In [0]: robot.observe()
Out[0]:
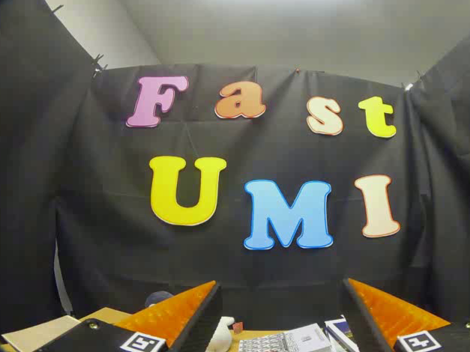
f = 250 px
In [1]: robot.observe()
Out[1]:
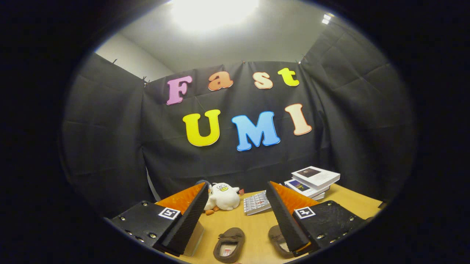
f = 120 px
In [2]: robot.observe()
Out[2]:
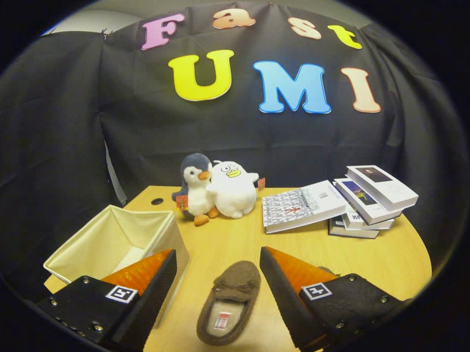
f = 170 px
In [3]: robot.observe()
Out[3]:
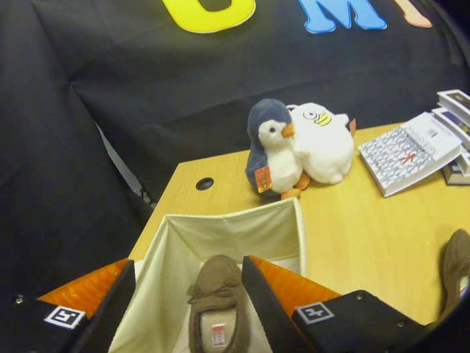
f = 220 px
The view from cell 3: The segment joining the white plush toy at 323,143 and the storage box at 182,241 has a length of 0.339 m.
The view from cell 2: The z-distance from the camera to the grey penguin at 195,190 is 0.508 m.
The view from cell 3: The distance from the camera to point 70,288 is 0.078 m.
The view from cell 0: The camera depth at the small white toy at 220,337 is 0.524 m.
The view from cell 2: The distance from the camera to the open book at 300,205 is 0.474 m.
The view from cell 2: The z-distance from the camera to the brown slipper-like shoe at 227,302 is 0.251 m.
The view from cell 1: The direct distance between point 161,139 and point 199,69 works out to 0.887 m.
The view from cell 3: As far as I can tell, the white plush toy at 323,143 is 0.423 m from the camera.
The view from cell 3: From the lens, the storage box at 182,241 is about 0.322 m away.
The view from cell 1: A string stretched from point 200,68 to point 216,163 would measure 1.112 m.
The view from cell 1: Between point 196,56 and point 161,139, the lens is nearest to point 161,139.
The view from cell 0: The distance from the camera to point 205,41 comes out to 2.366 m.
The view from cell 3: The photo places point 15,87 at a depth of 0.390 m.
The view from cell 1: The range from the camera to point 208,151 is 0.938 m.
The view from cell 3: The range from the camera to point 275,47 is 0.593 m.
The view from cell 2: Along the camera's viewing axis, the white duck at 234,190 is 0.511 m out.
